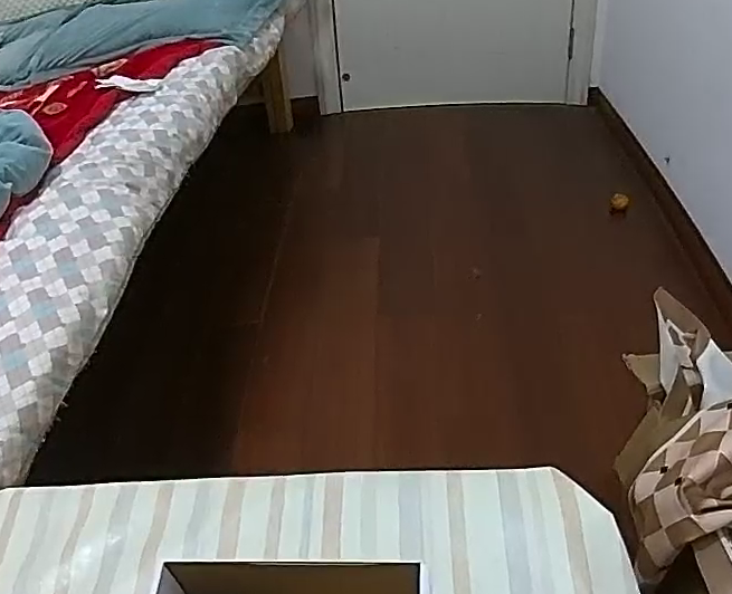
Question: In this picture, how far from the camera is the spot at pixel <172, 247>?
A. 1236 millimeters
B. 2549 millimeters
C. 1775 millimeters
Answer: C

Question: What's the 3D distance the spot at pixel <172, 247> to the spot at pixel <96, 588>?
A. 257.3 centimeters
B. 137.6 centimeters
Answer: B

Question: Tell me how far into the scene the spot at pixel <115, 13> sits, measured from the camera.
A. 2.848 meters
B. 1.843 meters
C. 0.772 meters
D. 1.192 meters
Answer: B

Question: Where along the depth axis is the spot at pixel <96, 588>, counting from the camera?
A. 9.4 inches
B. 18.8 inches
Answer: B

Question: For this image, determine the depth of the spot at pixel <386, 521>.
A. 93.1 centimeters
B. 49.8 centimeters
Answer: B

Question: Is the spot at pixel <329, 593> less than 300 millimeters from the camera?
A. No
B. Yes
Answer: A

